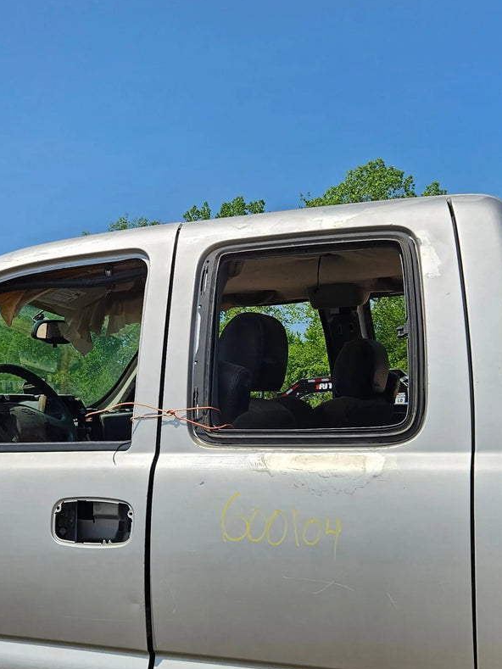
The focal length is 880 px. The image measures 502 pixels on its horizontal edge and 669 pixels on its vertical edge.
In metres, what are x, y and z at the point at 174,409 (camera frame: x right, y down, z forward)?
(-0.23, 0.22, 2.58)

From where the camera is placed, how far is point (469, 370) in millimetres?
2291

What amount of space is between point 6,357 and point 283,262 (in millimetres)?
1208

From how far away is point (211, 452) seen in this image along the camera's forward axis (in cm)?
249

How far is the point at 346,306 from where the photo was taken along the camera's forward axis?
3.88m

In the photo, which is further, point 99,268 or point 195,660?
point 99,268

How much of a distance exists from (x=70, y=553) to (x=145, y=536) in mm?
251

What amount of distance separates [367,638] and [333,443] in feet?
1.68

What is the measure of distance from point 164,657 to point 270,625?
354mm

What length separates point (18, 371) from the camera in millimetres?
3531

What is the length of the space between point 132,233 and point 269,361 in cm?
66

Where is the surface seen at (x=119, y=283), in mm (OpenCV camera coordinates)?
(-474, -180, 3154)

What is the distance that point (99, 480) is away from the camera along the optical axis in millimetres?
2553

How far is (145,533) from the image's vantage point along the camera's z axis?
245 centimetres

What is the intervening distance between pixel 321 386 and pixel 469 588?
69.7 inches

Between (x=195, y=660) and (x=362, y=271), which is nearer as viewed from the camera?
(x=195, y=660)

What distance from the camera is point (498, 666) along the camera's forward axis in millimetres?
2109

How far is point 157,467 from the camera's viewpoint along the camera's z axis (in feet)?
8.25

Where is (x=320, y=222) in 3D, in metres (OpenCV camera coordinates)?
(0.20, -0.32, 2.61)

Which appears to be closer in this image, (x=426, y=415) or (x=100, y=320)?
(x=426, y=415)

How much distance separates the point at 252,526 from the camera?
2344 mm
